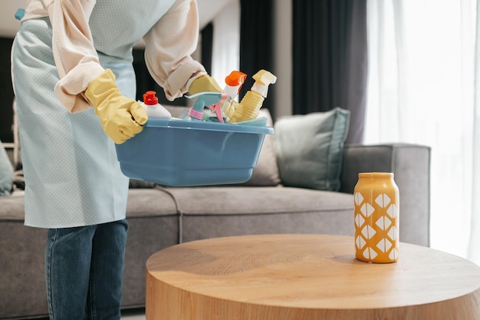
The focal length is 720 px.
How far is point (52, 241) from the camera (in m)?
1.975
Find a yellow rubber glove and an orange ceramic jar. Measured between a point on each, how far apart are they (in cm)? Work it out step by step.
Yellow rubber glove: at (115, 108), depth ≈ 173.4 cm
Orange ceramic jar: at (376, 218), depth ≈ 186.1 cm
Difference across the image ≈ 71.0 cm
Depth difference = 186.1 - 173.4 = 12.7 cm
Straight-line distance = sqrt(difference across the image^2 + depth difference^2) = sqrt(71.0^2 + 12.7^2) = 72.1 cm
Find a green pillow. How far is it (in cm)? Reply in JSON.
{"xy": [311, 149], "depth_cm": 366.3}
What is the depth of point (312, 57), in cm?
496.8
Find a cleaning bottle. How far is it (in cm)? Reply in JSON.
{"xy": [254, 97], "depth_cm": 189.9}
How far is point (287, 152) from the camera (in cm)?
387.0
